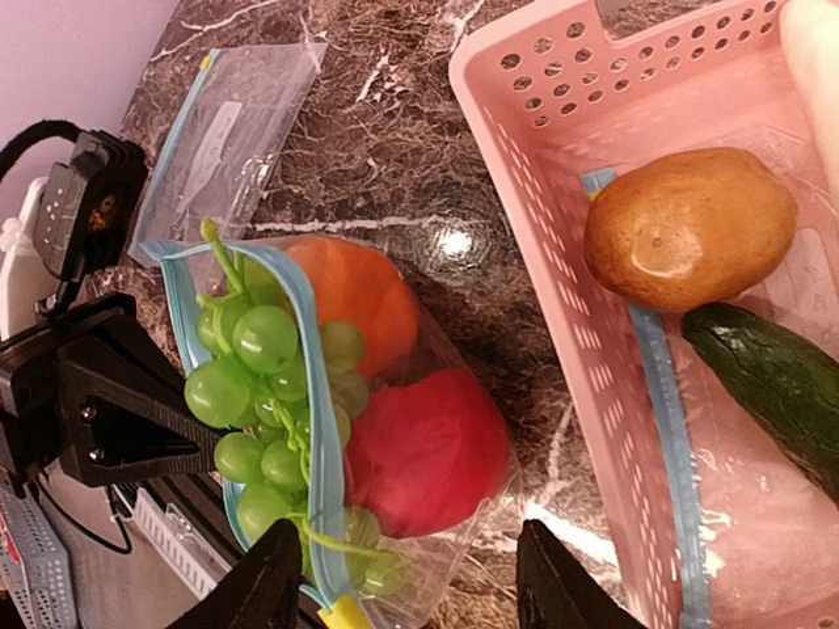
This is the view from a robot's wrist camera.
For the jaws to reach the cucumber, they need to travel 0.138 metres right, 0.012 metres up and 0.043 metres forward.
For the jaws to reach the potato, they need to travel 0.094 metres right, 0.060 metres up and 0.064 metres forward.
